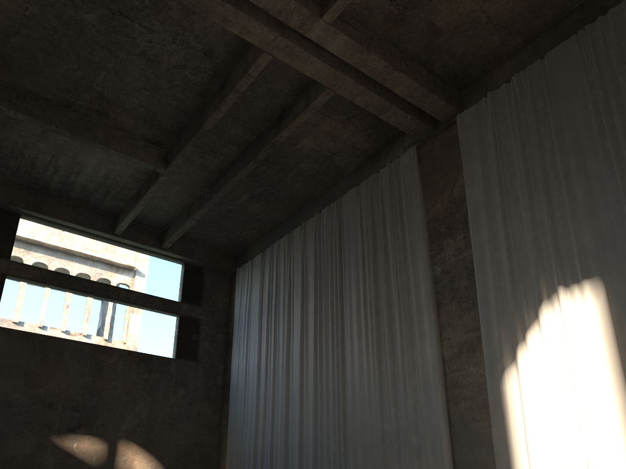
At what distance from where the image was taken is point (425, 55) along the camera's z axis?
35.2ft

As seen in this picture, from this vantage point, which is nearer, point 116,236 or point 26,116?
point 26,116

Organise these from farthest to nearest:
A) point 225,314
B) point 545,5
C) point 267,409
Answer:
point 225,314, point 267,409, point 545,5

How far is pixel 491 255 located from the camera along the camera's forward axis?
9.28 m

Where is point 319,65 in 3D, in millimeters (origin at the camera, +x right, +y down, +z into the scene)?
(117, -3008, 10230)

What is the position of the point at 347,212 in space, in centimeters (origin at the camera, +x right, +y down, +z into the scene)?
(82, -52, 1321)

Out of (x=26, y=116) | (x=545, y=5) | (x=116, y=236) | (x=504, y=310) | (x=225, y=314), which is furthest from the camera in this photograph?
(x=225, y=314)

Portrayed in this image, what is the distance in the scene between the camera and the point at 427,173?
11.6 m

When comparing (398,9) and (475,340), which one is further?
(398,9)

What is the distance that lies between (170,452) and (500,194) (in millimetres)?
10816

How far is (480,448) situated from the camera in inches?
330

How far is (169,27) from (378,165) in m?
5.40

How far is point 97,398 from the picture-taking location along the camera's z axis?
13.6m

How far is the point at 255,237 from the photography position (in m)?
16.8

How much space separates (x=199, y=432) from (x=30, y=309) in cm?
2962

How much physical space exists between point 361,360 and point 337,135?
5152 mm

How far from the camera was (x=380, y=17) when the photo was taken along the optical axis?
10.0m

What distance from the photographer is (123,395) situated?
46.2ft

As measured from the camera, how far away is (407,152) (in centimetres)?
1205

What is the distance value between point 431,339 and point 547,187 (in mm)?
3232

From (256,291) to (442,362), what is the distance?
7356 mm

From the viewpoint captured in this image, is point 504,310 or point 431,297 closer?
point 504,310

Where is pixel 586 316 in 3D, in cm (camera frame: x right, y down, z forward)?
(390, 117, 760)
